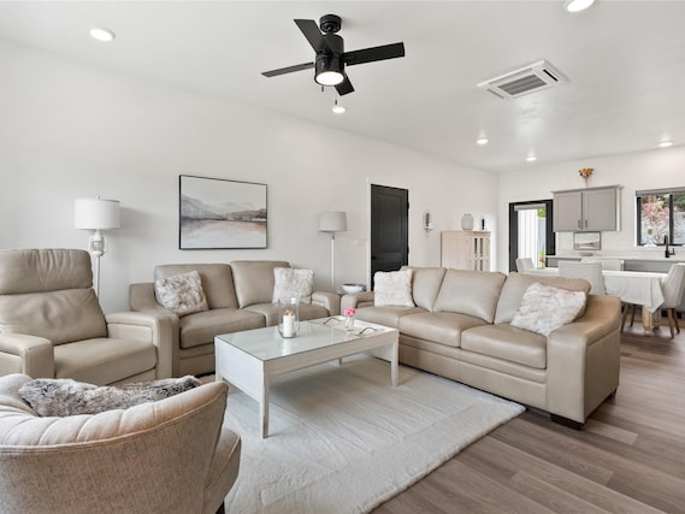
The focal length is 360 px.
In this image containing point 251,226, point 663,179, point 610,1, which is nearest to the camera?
point 610,1

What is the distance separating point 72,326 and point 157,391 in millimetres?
2099

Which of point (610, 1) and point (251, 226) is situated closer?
point (610, 1)

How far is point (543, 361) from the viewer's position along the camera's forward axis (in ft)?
8.10

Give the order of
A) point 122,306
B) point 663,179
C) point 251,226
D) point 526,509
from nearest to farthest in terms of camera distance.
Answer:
point 526,509 → point 122,306 → point 251,226 → point 663,179

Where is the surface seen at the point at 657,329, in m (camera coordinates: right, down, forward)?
(4.21, 0.97, 5.05)

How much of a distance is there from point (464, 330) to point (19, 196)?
12.4 ft

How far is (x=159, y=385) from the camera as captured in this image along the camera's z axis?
1038 mm

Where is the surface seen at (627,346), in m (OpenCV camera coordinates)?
(3.20, 1.00, 4.23)

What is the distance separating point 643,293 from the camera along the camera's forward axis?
15.0 feet

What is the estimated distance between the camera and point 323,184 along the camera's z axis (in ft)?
16.5

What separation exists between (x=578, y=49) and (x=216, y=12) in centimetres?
283

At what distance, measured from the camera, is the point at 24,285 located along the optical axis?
8.13 feet

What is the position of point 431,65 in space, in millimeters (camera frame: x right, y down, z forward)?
(789, -1707, 3277)

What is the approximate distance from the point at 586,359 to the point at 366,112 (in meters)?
3.45

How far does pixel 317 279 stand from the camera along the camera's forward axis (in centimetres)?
503

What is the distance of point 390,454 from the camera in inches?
78.6

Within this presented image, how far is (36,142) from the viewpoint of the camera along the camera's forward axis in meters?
2.93

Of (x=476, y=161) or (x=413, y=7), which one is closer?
(x=413, y=7)

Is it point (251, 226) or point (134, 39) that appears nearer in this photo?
point (134, 39)

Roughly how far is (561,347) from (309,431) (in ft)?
5.48

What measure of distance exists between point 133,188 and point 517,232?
24.6ft

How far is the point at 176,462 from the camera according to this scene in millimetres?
813
